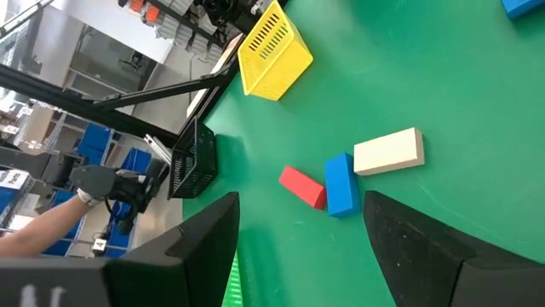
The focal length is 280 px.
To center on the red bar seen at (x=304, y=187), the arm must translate right.
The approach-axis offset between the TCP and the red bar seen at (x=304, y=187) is one hundred eighty-six millimetres.
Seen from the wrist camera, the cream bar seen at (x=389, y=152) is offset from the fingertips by ninety-one millimetres right.
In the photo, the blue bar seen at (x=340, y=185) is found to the right of the gripper.
